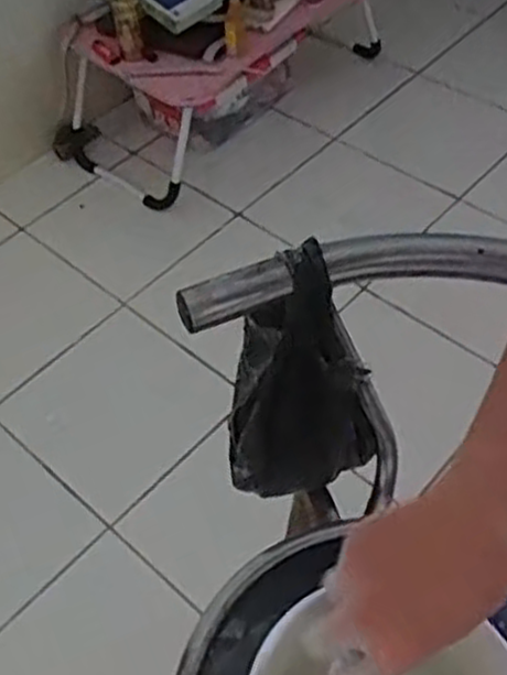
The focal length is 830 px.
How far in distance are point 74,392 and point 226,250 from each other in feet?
1.41

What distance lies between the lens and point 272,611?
68.3 cm

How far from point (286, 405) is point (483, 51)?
5.817 ft

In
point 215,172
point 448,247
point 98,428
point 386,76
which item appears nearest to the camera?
point 448,247

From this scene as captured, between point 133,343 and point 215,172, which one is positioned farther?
point 215,172

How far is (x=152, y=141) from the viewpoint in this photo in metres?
1.87

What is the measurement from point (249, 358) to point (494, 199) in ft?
4.20

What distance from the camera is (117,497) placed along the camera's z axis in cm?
152.1

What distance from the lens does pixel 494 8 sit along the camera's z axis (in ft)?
7.16

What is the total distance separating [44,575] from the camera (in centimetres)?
151.6

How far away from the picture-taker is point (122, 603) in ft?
3.92

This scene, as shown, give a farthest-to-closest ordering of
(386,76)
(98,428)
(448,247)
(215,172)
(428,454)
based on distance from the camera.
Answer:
(386,76), (215,172), (98,428), (428,454), (448,247)

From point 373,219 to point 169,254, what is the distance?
0.55 m

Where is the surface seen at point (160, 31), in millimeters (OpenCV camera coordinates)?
(-183, -604, 1596)

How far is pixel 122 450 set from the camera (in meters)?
1.52

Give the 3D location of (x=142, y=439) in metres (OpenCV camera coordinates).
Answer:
(-0.204, 0.188, 1.533)

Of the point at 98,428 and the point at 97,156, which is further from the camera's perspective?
the point at 97,156

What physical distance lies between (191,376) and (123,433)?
16.4 centimetres

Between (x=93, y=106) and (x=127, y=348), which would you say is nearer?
(x=127, y=348)

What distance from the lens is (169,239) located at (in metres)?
1.62

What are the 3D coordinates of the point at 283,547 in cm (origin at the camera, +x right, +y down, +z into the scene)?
(2.5, 17.7, 71.4)

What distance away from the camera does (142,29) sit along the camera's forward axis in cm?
158.0

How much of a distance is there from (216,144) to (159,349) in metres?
0.61
